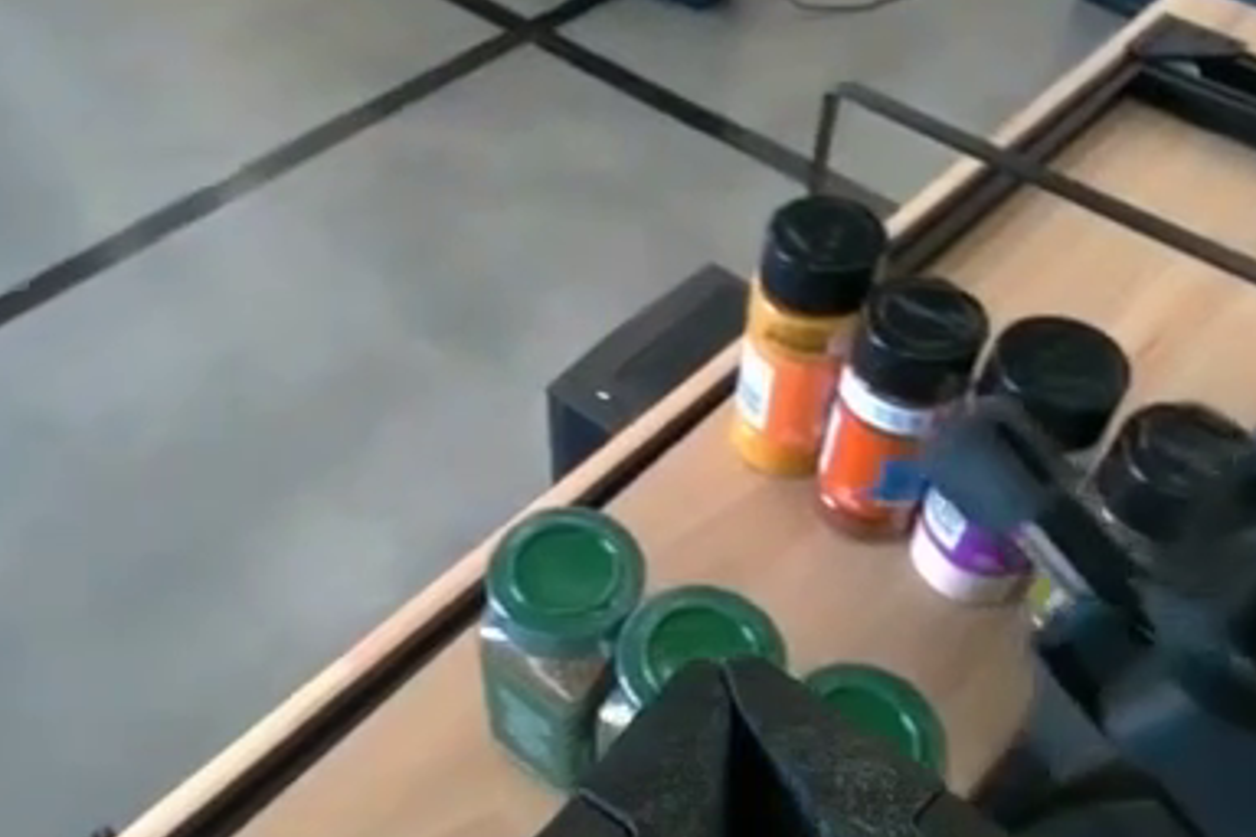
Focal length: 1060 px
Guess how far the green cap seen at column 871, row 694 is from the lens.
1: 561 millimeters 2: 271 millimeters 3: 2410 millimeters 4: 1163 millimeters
2
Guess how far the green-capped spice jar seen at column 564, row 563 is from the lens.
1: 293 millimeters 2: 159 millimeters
1
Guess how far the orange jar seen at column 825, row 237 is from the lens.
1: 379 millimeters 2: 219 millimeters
1
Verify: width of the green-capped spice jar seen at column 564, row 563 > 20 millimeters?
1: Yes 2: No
1
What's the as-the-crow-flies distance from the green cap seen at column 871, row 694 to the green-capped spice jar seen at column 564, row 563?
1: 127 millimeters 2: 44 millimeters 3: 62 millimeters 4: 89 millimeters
4
